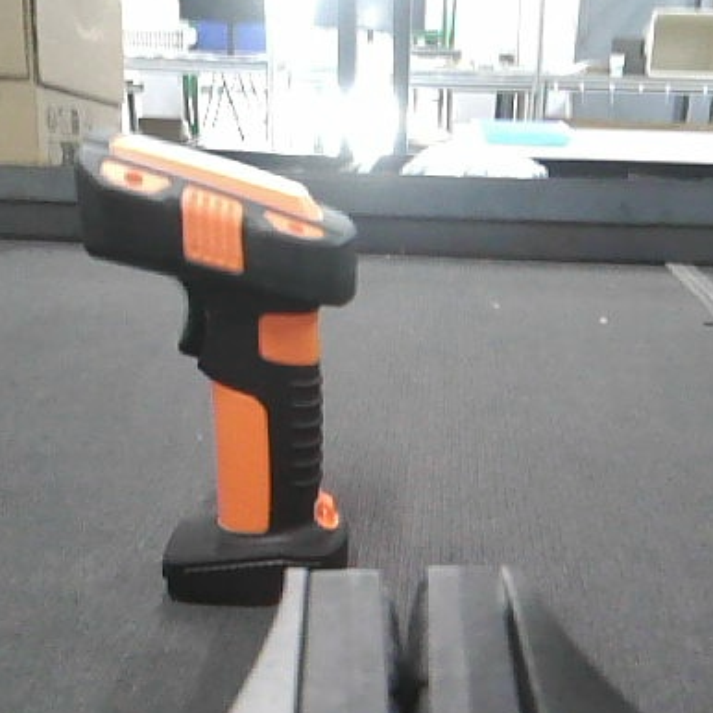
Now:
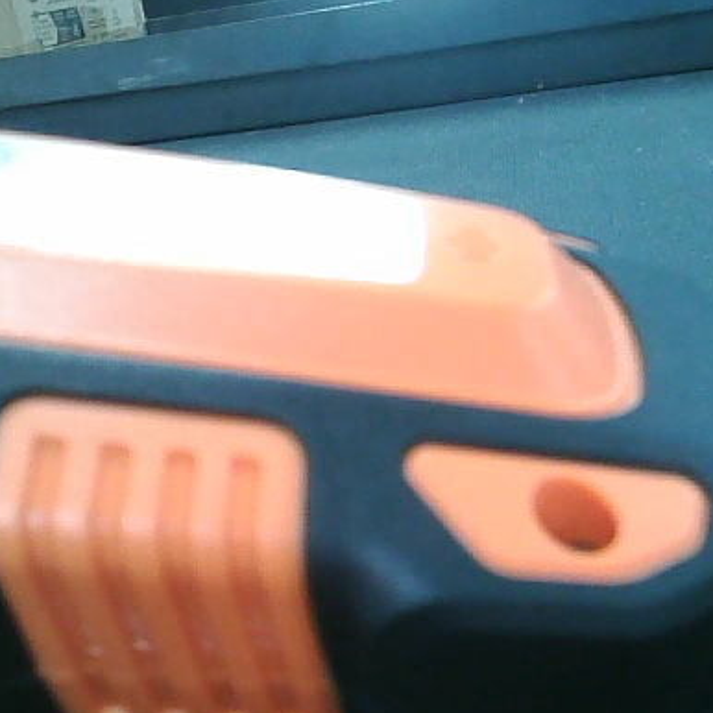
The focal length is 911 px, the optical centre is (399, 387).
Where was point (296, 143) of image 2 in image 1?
hidden
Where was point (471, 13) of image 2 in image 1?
[361, 194]
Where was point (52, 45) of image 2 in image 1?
[56, 163]
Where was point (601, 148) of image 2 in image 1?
[429, 288]
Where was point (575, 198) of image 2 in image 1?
[402, 310]
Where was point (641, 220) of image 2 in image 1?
[438, 325]
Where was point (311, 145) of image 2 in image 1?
hidden
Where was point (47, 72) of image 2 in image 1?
[52, 181]
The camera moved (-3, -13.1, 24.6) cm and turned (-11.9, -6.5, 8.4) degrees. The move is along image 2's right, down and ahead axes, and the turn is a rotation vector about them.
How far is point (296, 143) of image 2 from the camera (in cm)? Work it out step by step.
In image 1: hidden, so can't triangulate
Depth by eye ~ 69.1 cm
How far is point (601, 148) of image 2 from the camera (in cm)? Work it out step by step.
In image 1: (429, 288)
Lens distortion: small
Without the rotation = (429, 288) rotated by (11.9, 6.5, -8.4) degrees = (507, 76)
Disparity in x = 507 - 601 = -94 px
Pixels from centre = 507 - 399 = 108 px
Depth = (focal length * move right - pixels from centre * move ahead) / disparity = (911 * (-3) - 108 * 24.6) / (-94) = (-2733 - 2656.8) / (-94) = -5389.8 / (-94) = 57.3 cm
